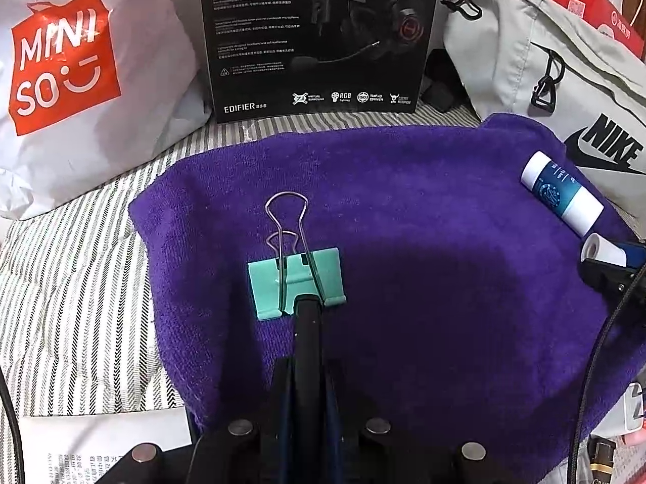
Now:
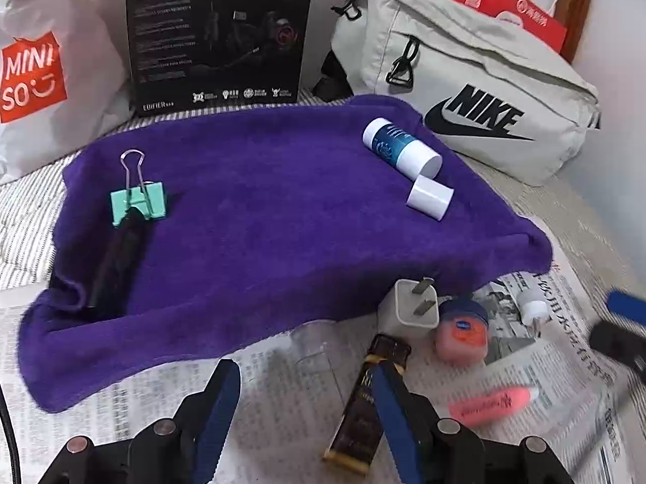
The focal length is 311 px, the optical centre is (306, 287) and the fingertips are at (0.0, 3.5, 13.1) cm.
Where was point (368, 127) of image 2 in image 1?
[530, 163]
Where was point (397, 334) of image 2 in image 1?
[614, 438]
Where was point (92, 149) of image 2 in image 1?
[175, 176]
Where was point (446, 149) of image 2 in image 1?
[596, 192]
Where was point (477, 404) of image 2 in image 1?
[644, 481]
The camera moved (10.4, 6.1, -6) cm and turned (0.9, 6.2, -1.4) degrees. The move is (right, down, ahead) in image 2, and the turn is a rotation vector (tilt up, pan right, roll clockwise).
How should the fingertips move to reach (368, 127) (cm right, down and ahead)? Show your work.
Same point in image 1: (530, 163)
Lens distortion: too large to triangulate
Estimated depth ~ 26.8 cm
Right of the camera ~ 6.1 cm
Down from the camera ~ -15.5 cm
From the fingertips = (right, down, depth) - fingertips = (6.1, -15.5, 26.8) - (0.0, 3.5, 13.1) = (6.1, -19.0, 13.7) cm
Between the fingers? no
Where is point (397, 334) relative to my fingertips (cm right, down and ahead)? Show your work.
Same point in image 1: (614, 438)
Lens distortion: too large to triangulate
Estimated depth ~ 16.2 cm
Right of the camera ~ 4.9 cm
Down from the camera ~ 2.5 cm
From the fingertips = (right, down, depth) - fingertips = (4.9, 2.5, 16.2) - (0.0, 3.5, 13.1) = (4.9, -1.0, 3.1) cm
Between the fingers? no
